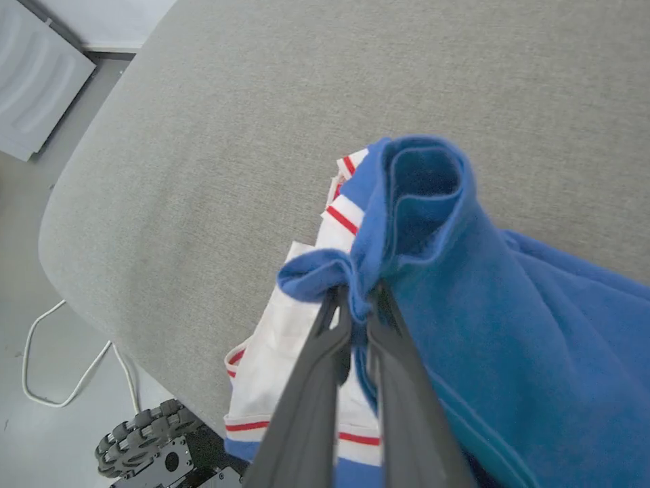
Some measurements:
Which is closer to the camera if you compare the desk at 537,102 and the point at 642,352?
point at 642,352
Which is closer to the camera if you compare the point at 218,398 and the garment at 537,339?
garment at 537,339
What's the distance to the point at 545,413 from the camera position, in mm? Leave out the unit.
127
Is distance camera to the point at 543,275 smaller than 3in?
no
